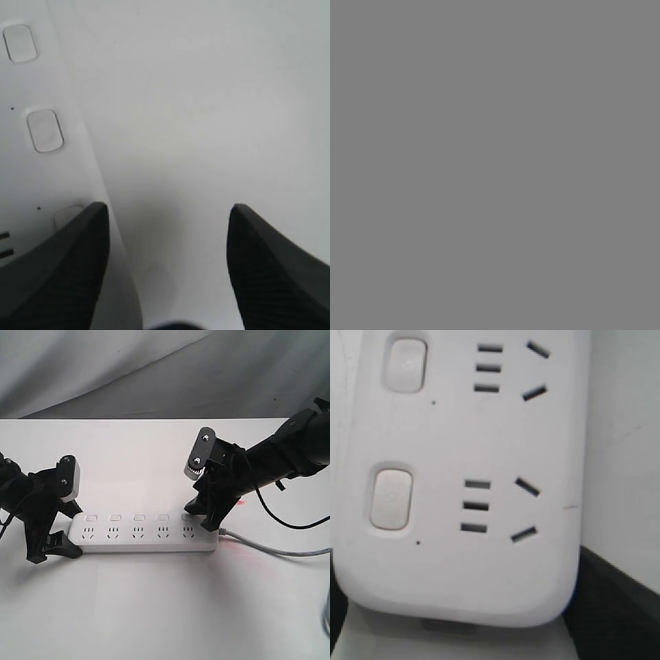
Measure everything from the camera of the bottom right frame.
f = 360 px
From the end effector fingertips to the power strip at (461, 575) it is 2.7 cm.
